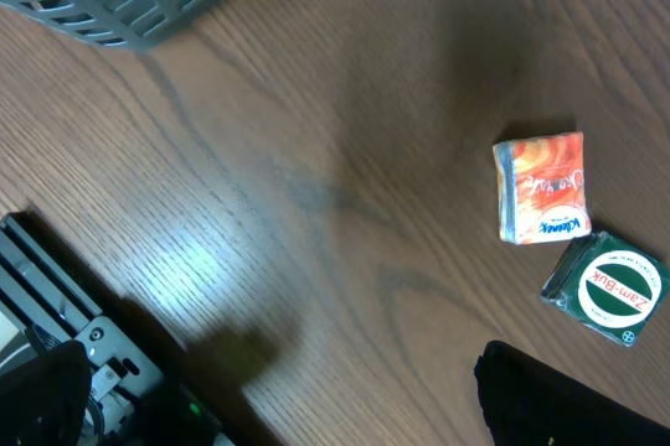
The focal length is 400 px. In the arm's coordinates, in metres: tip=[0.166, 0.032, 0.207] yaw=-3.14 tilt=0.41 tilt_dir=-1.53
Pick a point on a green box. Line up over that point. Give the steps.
Green box: pixel (608, 284)
Spot straight below the gripper: (281, 253)
Gap right in the picture ≈ 0.232 m
Gap up in the picture ≈ -0.015 m
Picture right, in the arm's axes = (cos(yaw), sin(yaw)) = (cos(-3.14), sin(-3.14)) = (-1.000, -0.002)
Picture up, in the arm's axes = (-sin(yaw), cos(yaw)) = (0.002, -1.000)
Move = gap right × picture right + gap up × picture up = 0.232 × (-1.000, -0.002) + (-0.015) × (0.002, -1.000) = (-0.232, 0.015) m
New position = tip + move = (0.166, 0.032) + (-0.232, 0.015) = (-0.066, 0.047) m
Length of the move = √((-0.232)² + 0.015²) = 0.232 m
Already lined up (within 0.02 m)? 0.232 ≥ 0.02, so no
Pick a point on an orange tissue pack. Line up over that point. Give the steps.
Orange tissue pack: pixel (540, 162)
Spot straight below the gripper: (281, 253)
Gap right in the picture ≈ 0.175 m
Gap up in the picture ≈ 0.069 m
Picture right, in the arm's axes = (cos(yaw), sin(yaw)) = (cos(-3.14), sin(-3.14)) = (-1.000, -0.002)
Picture up, in the arm's axes = (-sin(yaw), cos(yaw)) = (0.002, -1.000)
Move = gap right × picture right + gap up × picture up = 0.175 × (-1.000, -0.002) + 0.069 × (0.002, -1.000) = (-0.175, -0.069) m
New position = tip + move = (0.166, 0.032) + (-0.175, -0.069) = (-0.009, -0.037) m
Length of the move = √((-0.175)² + (-0.069)²) = 0.188 m
Already lined up (within 0.02 m)? 0.188 ≥ 0.02, so no
